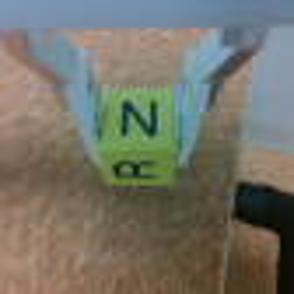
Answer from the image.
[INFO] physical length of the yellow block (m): 0.050
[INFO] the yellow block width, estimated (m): 0.033
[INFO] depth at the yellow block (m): 0.174
